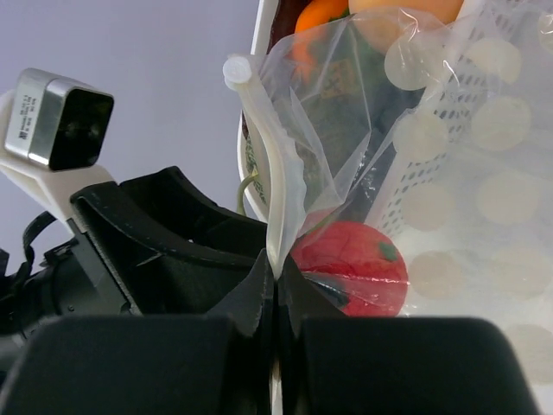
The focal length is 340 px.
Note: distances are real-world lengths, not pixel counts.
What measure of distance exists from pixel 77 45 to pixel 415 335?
0.48 m

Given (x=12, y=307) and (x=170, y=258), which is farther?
(x=12, y=307)

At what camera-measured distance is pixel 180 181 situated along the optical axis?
22.1 centimetres

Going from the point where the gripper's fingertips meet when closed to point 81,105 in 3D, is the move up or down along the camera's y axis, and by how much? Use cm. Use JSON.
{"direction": "up", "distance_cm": 7.2}

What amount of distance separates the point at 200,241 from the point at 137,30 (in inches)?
13.11

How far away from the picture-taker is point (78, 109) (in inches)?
6.52

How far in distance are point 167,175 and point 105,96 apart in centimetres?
5.7

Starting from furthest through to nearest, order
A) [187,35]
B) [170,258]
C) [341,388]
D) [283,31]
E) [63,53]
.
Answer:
1. [187,35]
2. [63,53]
3. [283,31]
4. [170,258]
5. [341,388]

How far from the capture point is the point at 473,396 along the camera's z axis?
30 mm

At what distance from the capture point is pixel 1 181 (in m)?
0.42

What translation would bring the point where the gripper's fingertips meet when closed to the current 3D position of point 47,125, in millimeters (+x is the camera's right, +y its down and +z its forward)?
(-107, -59, 7)

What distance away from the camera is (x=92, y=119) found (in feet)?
0.59

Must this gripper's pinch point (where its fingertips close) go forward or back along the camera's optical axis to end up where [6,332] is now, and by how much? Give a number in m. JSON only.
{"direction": "forward", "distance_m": 0.026}

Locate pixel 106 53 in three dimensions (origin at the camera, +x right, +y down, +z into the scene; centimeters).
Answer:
(-21.1, -19.2, 40.7)

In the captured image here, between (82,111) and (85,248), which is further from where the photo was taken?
(82,111)

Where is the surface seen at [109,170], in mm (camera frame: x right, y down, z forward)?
(-241, -57, 476)

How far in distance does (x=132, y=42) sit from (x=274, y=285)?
1.407 feet

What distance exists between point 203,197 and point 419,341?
20.9 centimetres

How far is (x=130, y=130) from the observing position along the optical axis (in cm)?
46.2

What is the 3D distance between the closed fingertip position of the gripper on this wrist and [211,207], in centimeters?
8.8

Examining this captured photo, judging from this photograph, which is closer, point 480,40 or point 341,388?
point 341,388

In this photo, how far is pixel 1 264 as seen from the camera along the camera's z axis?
0.18 meters

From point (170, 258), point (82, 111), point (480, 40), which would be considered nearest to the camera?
point (170, 258)

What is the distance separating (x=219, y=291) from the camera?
151 millimetres

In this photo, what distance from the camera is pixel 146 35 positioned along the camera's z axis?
0.42 meters

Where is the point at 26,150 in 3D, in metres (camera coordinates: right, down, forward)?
(-0.120, -0.029, 0.158)

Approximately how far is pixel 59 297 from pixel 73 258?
2.1cm
